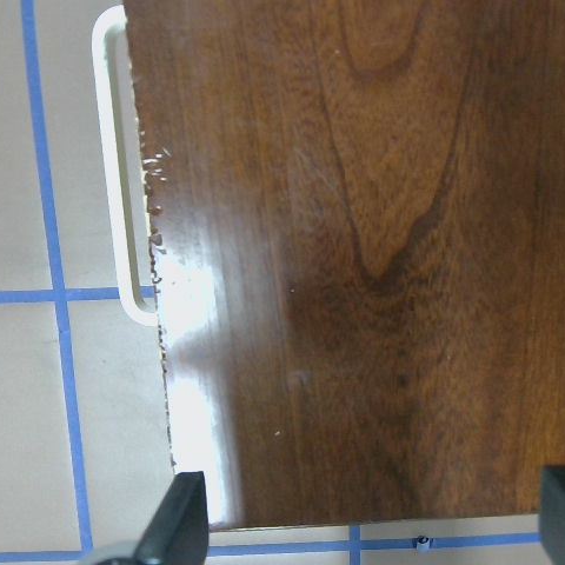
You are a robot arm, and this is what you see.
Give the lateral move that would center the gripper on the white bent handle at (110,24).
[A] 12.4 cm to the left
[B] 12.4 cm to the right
[A]
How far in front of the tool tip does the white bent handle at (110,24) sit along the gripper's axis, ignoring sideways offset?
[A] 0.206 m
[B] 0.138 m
[B]
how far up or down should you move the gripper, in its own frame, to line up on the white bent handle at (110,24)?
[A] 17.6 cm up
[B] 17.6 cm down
[A]
